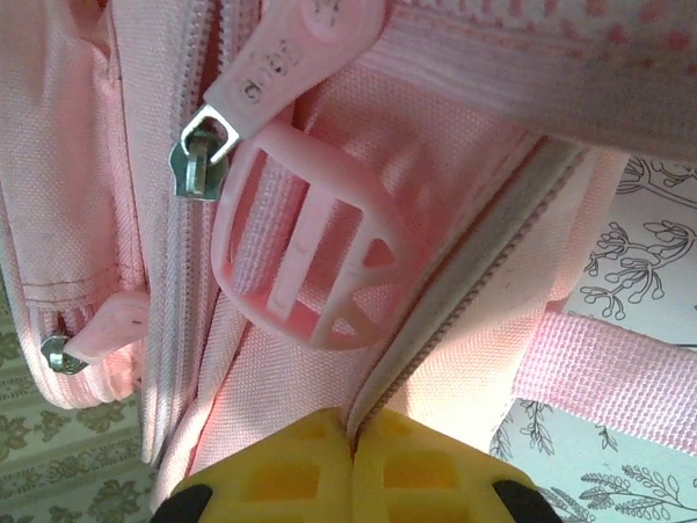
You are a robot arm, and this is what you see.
In this picture, how far from the camera is the spot at <155, 372>? Answer in meters. Answer: 0.110 m
Give me the depth of the spot at <374, 198>. Answer in meters. Answer: 0.073 m
Which object lies further away from the lens, the spot at <282, 297> or the spot at <218, 386>? Answer: The spot at <218, 386>
in the picture how much farther away the spot at <178, 376> is than the spot at <222, 31>
Answer in meters. Answer: 0.030 m
The spot at <374, 198> and the spot at <178, 376>: distance? Answer in meters. Answer: 0.069 m
Depth estimate for the spot at <535, 102>, please. Answer in meters. Answer: 0.062 m
